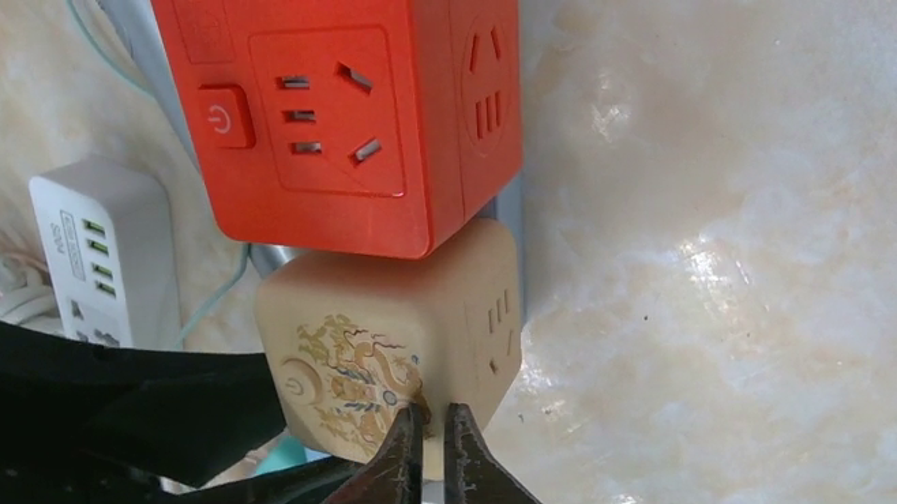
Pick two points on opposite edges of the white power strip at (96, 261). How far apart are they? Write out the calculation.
Physical size ≈ 6.2 cm
Endpoints: (49, 273), (172, 243)
Size in the image = sqrt((172 - 49)^2 + (273 - 243)^2) = 127 px
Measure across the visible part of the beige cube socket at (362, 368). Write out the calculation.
Physical size ≈ 7.0 cm
Endpoints: (277, 385), (519, 337)
Size in the image = sqrt((519 - 277)^2 + (385 - 337)^2) = 247 px
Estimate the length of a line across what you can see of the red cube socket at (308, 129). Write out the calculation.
Physical size ≈ 7.8 cm
Endpoints: (191, 129), (521, 129)
Size in the image = 521 - 191 = 330 px
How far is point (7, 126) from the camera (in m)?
0.287
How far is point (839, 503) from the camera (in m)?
0.211
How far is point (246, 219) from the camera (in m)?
0.137
